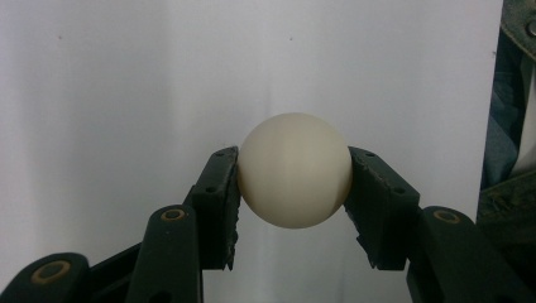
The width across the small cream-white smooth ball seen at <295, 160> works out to 3.3 centimetres.
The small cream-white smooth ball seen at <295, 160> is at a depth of 7.4 centimetres.
